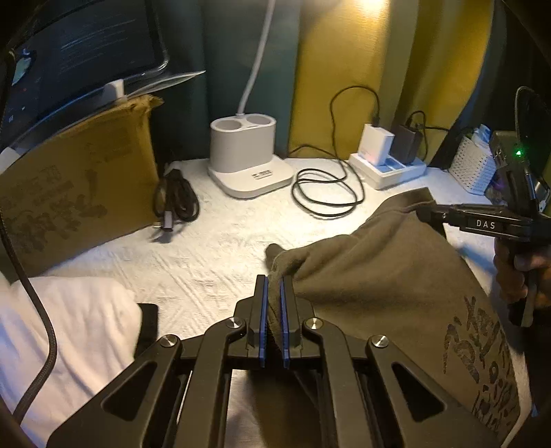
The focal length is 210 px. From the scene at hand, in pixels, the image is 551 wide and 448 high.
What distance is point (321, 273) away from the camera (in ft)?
0.477

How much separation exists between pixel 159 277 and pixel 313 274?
131 millimetres

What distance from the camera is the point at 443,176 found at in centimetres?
37.1

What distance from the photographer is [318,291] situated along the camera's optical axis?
0.136m

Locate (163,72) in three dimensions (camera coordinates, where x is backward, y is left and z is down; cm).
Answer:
(-14.0, 10.4, -14.7)

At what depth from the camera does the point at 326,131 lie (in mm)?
304

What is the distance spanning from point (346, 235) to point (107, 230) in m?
0.232

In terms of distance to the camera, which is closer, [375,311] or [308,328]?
[308,328]

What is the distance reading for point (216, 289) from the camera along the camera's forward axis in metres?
0.165

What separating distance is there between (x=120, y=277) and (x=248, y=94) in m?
0.254

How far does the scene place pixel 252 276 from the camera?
0.177 meters

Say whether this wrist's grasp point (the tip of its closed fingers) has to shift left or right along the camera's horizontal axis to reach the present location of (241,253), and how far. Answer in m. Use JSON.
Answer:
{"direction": "left", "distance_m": 0.029}

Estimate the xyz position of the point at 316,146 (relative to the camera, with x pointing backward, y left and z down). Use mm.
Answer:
(-331, -72, -136)

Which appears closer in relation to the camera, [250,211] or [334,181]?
[250,211]

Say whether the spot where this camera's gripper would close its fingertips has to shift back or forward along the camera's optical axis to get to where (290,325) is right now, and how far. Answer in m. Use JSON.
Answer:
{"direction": "back", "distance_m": 0.056}

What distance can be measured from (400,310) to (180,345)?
14.4 cm

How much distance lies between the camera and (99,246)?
17.3 cm

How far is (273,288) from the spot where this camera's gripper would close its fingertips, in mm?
4

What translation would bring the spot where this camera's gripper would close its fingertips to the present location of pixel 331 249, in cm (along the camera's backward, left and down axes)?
(-2.5, -4.4, -1.9)

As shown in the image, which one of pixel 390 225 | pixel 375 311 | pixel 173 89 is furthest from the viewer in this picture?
pixel 173 89

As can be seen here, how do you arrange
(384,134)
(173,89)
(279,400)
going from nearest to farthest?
(279,400), (173,89), (384,134)

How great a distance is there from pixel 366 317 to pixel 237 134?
9.04 inches

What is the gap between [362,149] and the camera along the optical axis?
0.997 ft

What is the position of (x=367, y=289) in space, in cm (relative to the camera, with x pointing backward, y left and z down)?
(-13.4, -6.6, 4.4)

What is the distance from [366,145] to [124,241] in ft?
1.166

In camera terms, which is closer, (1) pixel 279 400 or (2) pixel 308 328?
(2) pixel 308 328

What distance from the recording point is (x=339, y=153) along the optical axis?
0.338 m
